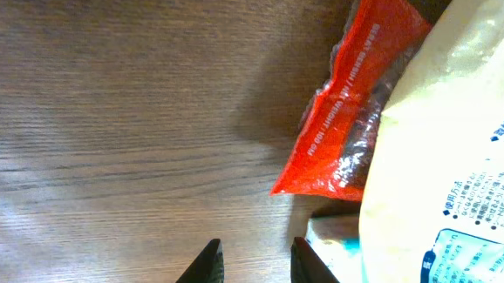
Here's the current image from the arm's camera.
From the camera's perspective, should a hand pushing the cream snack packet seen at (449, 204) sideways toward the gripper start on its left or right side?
Right.
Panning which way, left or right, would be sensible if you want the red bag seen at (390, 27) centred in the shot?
Right.
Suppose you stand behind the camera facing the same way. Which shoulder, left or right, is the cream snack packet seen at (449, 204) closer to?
Right.
